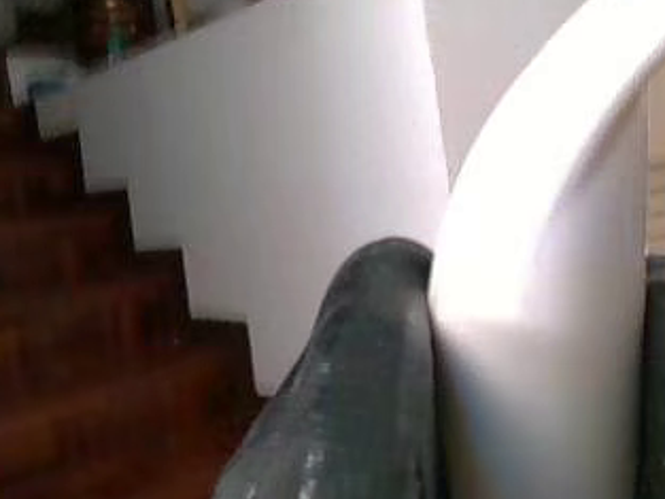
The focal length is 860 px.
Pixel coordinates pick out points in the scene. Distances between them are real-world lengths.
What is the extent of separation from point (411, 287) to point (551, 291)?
14 mm

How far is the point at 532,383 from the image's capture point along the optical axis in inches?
2.87

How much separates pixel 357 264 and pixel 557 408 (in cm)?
2.5

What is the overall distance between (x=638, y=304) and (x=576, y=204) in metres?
0.012

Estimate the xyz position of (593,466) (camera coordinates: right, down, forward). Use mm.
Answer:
(23, 19, 75)

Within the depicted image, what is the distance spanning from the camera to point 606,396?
7.3cm

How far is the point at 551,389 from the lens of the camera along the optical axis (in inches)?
2.86

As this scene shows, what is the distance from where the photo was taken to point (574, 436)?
0.242ft

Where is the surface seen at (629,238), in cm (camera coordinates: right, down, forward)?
(2.6, -0.1, 7.3)

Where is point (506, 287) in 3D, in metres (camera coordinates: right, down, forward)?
(0.015, 0.003, 0.072)

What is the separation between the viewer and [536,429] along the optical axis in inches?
2.91

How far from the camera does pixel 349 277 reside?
8.4cm

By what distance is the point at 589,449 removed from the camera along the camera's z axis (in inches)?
2.93

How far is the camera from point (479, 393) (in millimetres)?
75

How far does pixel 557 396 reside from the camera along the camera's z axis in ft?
0.239
